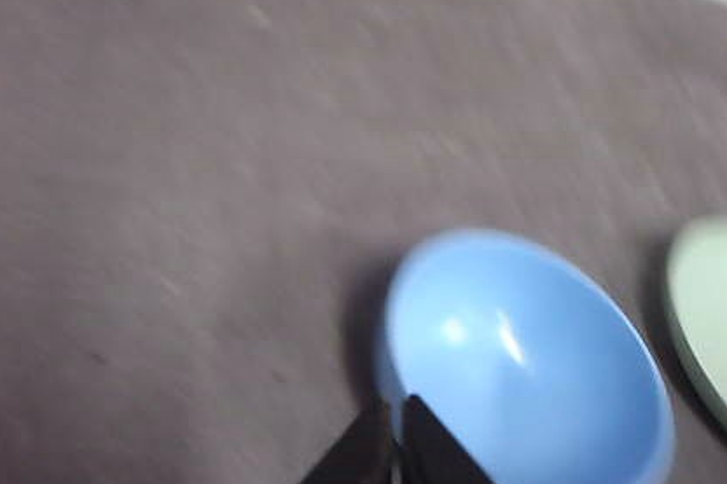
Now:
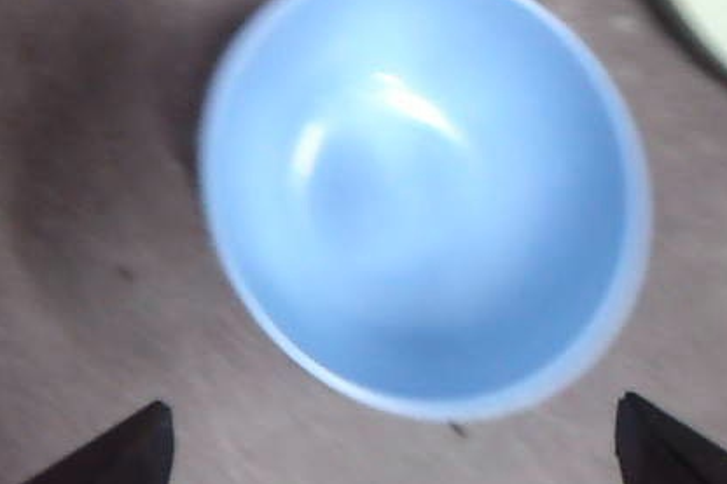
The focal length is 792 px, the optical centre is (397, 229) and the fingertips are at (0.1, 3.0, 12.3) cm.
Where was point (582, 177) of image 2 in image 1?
[624, 418]
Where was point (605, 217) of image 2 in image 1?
[638, 443]
